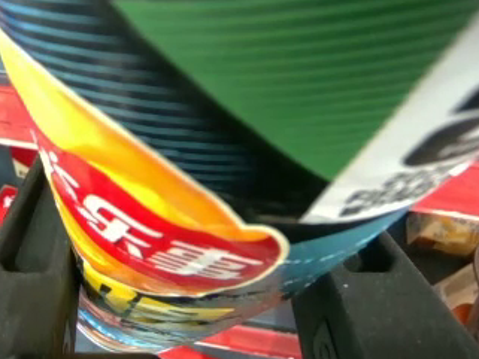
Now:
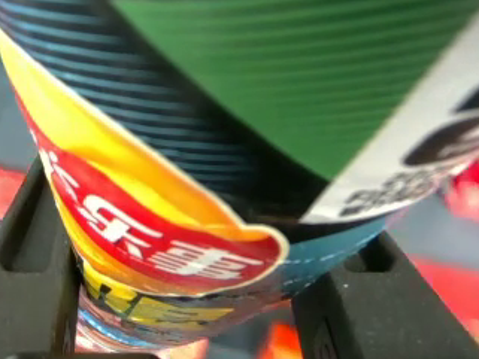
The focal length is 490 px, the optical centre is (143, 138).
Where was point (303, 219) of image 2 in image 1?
on the gripper
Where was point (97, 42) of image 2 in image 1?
on the gripper
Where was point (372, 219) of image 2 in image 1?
on the gripper
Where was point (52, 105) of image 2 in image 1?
on the gripper
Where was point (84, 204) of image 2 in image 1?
on the gripper
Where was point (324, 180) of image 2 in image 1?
on the gripper
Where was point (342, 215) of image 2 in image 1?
on the gripper
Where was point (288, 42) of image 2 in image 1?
on the gripper
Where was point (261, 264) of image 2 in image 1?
on the gripper
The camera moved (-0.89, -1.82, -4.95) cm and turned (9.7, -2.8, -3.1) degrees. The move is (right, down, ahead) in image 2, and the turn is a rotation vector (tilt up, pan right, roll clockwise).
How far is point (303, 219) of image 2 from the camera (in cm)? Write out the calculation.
In image 1: it moves with the camera, so can't triangulate
Estimated depth ≈ 5.9 cm
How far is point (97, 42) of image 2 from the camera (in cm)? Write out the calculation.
In image 1: it moves with the camera, so can't triangulate
Estimated depth ≈ 4.4 cm
